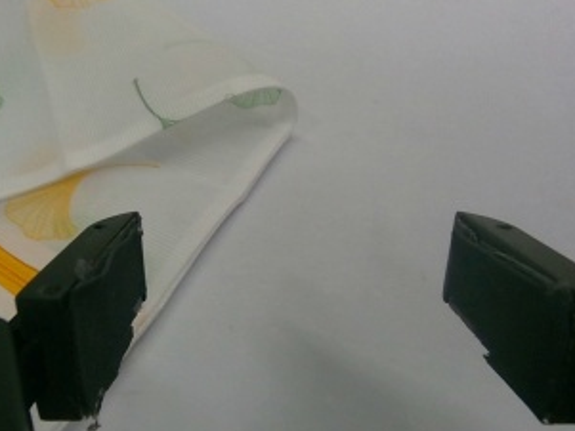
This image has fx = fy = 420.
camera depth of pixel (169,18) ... 0.257 m
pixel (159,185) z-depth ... 0.172 m
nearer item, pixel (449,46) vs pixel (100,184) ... Pixel (100,184)
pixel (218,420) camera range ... 0.122 m
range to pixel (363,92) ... 0.221 m
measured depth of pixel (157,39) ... 0.242 m
